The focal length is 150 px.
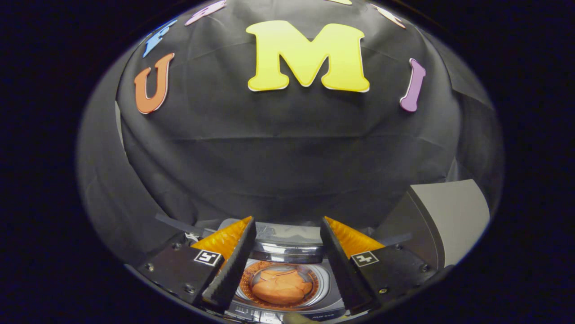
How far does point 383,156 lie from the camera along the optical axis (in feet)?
1.703

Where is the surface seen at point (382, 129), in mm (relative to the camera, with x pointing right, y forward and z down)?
(338, 450, -146)

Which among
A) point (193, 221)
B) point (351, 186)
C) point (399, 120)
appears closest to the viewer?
point (399, 120)

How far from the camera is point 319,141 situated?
0.483 m

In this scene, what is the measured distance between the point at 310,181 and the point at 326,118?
292mm

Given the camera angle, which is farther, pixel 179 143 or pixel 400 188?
pixel 400 188

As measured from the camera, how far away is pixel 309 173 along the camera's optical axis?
56.1cm

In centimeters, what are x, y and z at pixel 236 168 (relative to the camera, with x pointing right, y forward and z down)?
(-22.0, 55.0, 2.5)

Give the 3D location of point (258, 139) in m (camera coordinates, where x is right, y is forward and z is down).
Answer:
(-0.111, 0.478, -0.094)

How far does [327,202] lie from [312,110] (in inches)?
19.16

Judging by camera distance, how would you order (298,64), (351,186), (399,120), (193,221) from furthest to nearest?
(193,221) > (351,186) > (399,120) > (298,64)

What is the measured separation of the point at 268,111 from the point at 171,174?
0.621m

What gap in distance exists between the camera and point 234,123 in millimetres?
440

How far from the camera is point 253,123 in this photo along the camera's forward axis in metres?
0.445

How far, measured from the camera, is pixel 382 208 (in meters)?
0.714

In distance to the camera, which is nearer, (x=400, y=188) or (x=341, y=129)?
(x=341, y=129)

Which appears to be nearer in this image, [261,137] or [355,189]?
[261,137]

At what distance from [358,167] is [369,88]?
0.352m

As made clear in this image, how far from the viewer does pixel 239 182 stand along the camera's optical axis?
0.593 meters

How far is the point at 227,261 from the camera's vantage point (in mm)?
68

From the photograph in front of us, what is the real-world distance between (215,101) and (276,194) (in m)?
0.498

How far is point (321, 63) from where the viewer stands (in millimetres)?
315

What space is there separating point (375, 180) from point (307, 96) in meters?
0.515
